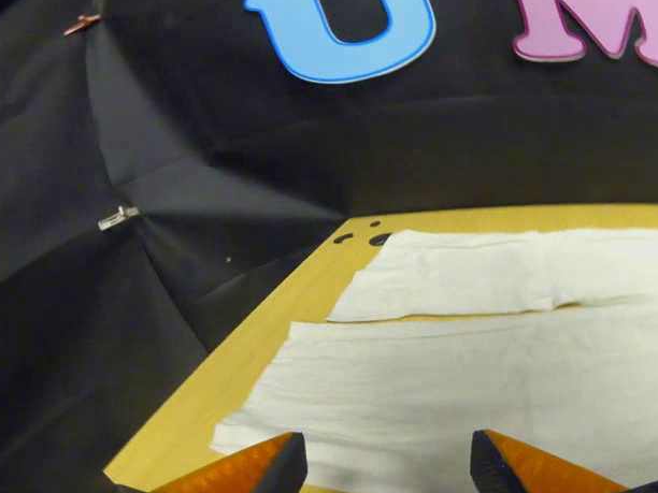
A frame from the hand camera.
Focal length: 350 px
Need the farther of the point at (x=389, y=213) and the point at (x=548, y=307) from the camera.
Checking the point at (x=389, y=213) against the point at (x=548, y=307), the farther from the camera turns out to be the point at (x=389, y=213).
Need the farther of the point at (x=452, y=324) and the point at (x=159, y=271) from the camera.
Checking the point at (x=452, y=324) against the point at (x=159, y=271), the farther from the camera turns out to be the point at (x=159, y=271).
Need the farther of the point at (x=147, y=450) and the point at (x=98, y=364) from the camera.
Checking the point at (x=147, y=450) against the point at (x=98, y=364), the farther from the camera turns out to be the point at (x=98, y=364).
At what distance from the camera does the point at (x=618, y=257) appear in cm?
Looking through the camera, the point at (x=618, y=257) is about 35.5 cm away.
